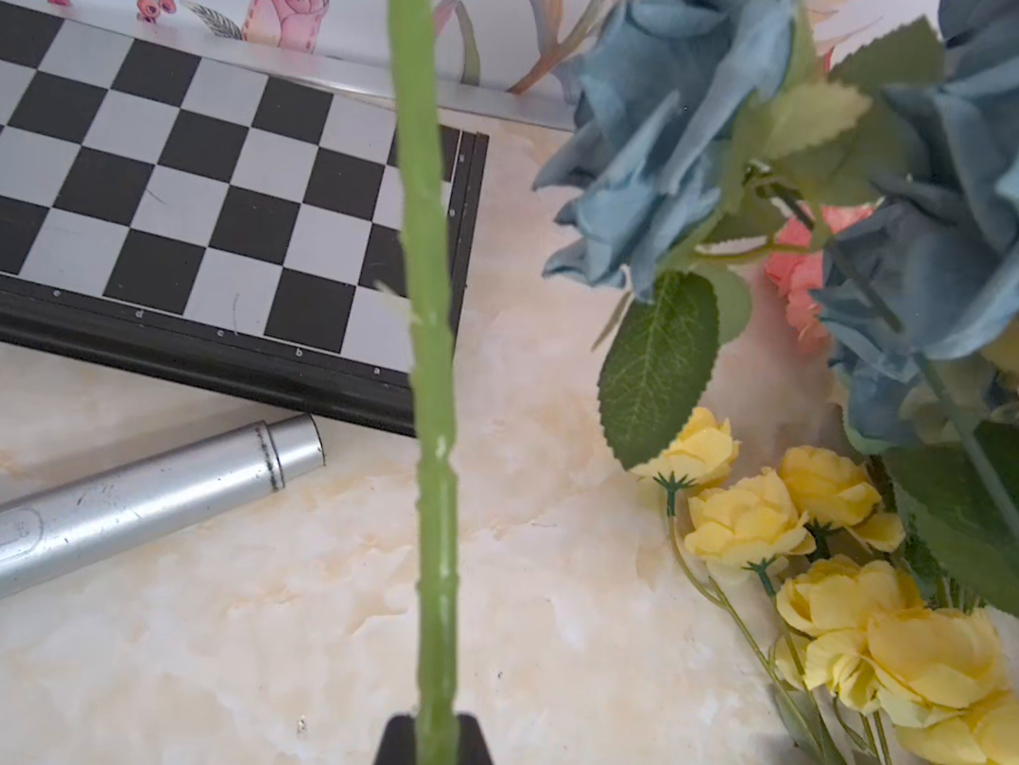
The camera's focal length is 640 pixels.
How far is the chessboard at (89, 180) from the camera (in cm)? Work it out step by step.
Physical size ≈ 15.9 cm
Opposite edges: (50, 350), (124, 35)
Size in pixels = √((124 − 50)² + (350 − 35)²) = 324 px
Depth = focal length × physical size / size in pixels = 640 × 15.9 / 324 = 31.4 cm
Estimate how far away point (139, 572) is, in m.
0.275
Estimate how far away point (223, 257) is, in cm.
29.6
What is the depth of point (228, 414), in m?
0.307
